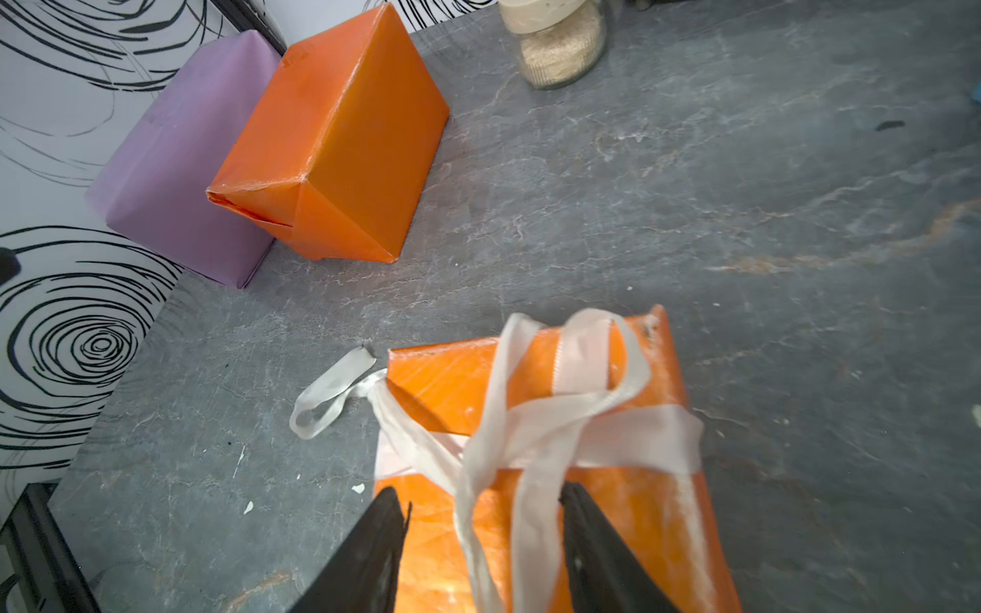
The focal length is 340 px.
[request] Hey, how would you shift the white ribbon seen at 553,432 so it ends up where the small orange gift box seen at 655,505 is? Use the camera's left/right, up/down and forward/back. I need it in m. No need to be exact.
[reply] right: 0.03 / down: 0.02 / back: 0.02
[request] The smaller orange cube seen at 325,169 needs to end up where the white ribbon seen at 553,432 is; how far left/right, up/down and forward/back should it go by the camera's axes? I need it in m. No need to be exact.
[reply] right: 0.14 / down: 0.13 / back: 0.12
